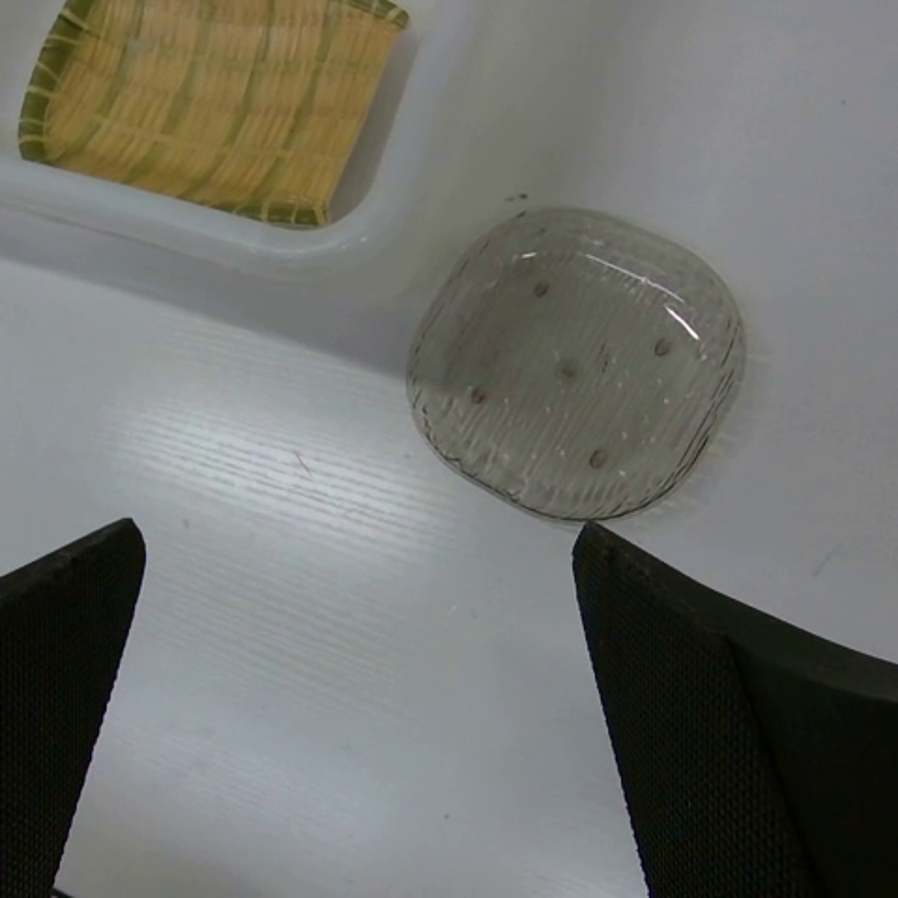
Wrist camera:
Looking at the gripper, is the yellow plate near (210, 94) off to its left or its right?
left
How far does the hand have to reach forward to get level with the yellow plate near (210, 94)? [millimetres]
348 mm
